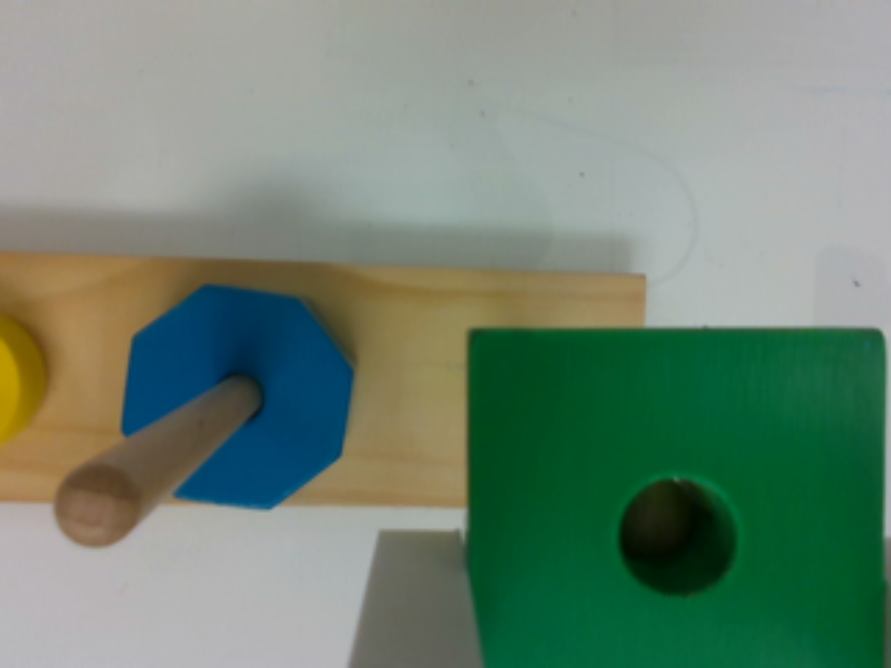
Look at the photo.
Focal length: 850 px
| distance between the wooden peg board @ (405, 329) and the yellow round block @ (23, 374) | 0.125 meters |
